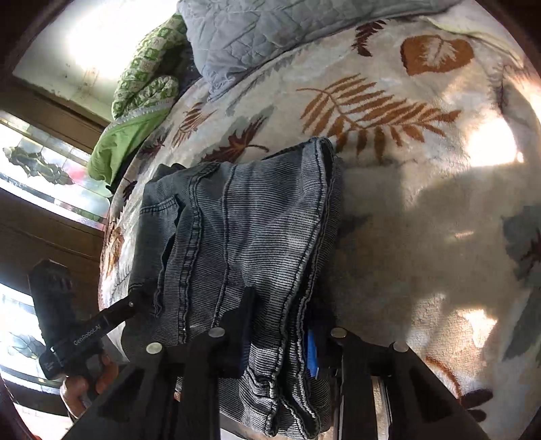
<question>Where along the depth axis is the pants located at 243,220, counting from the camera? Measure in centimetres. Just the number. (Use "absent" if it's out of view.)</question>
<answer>12.6</answer>
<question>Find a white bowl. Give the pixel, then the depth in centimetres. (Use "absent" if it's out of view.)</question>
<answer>absent</answer>
